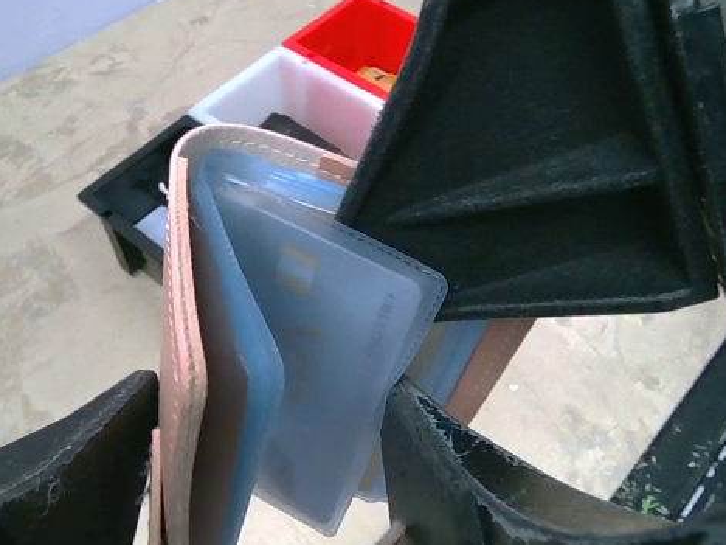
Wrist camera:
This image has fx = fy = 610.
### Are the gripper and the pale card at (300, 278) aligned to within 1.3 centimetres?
No.

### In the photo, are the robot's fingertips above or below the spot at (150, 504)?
Above.

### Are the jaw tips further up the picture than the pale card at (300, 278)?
No.

